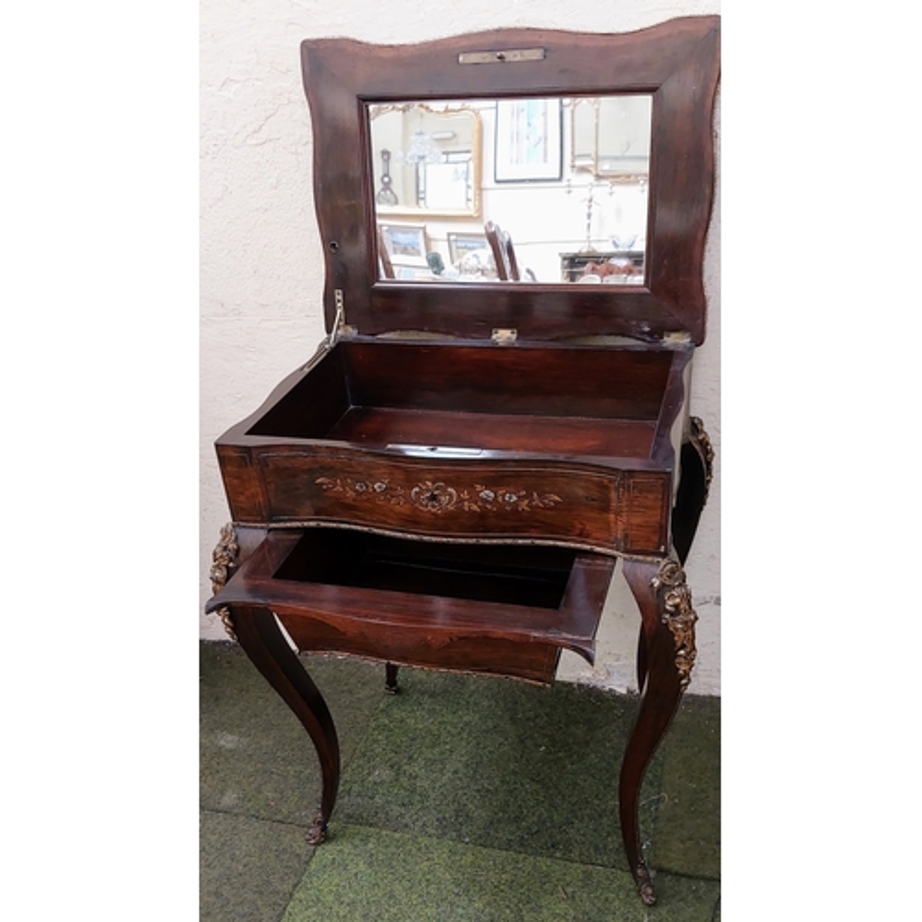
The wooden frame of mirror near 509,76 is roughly 55cm across.
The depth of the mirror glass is 189cm.
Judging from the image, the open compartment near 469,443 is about 61cm long.
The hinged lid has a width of 56cm.
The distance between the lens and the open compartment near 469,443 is 191cm.
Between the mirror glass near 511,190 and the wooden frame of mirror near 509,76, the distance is 15cm.
